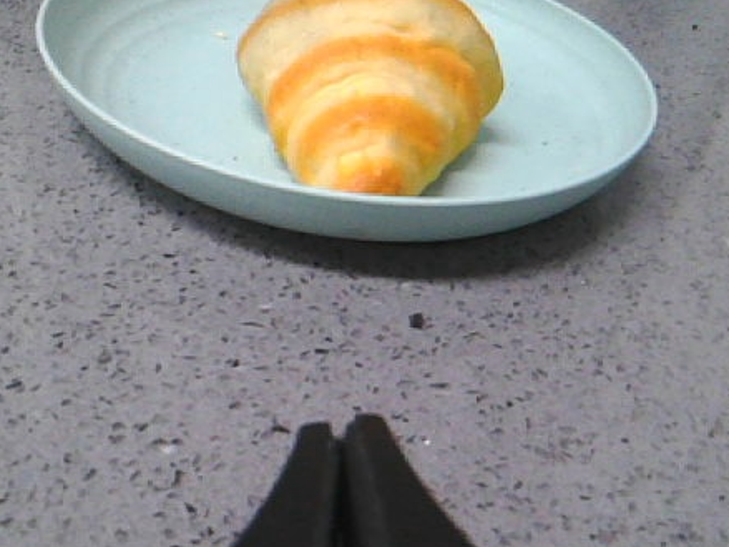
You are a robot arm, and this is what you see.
Query: what is distance between point [673, 173] and point [70, 532]
Report lengths in metres.
Result: Around 0.234 metres.
Query: the pale green plate at [145, 62] further from lens than point [394, 305]
Yes or no? Answer "unknown" if you can't see it.
Result: Yes.
